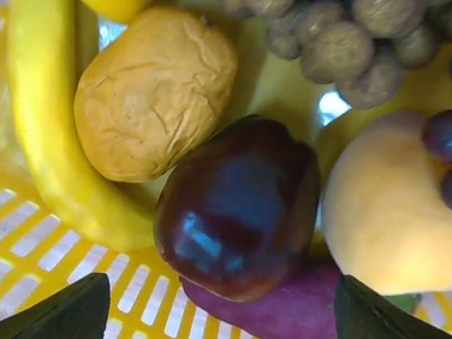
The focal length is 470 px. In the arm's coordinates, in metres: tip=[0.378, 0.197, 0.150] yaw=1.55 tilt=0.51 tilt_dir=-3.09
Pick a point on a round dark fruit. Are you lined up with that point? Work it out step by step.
Round dark fruit: pixel (238, 207)
Spot straight below the gripper: (230, 225)
Offset right in the image: about 0.003 m
Offset up in the image: about 0.007 m
Image right, in the arm's axes = (cos(yaw), sin(yaw)) = (cos(1.55), sin(1.55)) = (0.021, 1.000)
Image up, in the arm's axes = (-sin(yaw), cos(yaw)) = (-1.000, 0.021)
Move = offset right * image right + offset up * image up = 0.003 * (0.021, 1.000) + 0.007 * (-1.000, 0.021) = (-0.007, 0.003) m
Target = tip + move = (0.378, 0.197) + (-0.007, 0.003) = (0.371, 0.200) m
Distance to move = sqrt((-0.007)^2 + 0.003^2) = 0.008 m
Lined up (within 0.02 m)? 0.008 < 0.02, so yes
